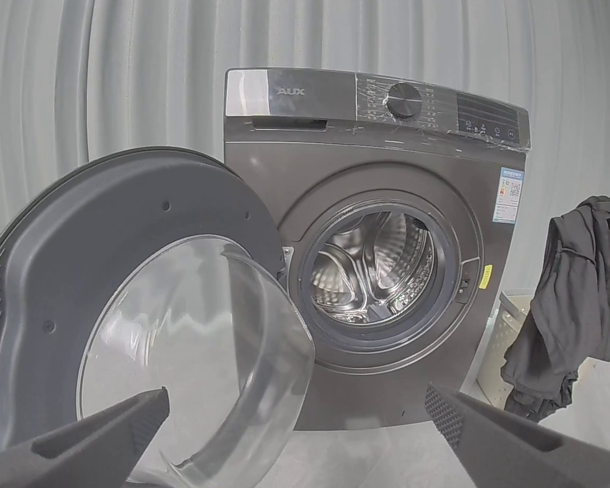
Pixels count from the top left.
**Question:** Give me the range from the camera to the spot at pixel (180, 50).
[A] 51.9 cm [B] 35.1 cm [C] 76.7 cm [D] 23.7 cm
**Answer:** C

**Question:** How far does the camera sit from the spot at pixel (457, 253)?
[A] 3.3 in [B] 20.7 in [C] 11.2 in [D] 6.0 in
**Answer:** B

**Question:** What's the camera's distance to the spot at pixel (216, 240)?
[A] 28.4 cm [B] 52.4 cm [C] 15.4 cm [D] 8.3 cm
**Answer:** A

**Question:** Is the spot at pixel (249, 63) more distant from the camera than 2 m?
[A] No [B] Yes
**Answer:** A

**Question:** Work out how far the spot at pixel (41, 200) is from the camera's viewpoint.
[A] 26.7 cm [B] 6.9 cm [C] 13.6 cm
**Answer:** C

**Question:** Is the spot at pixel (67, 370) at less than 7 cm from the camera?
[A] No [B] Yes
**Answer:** A

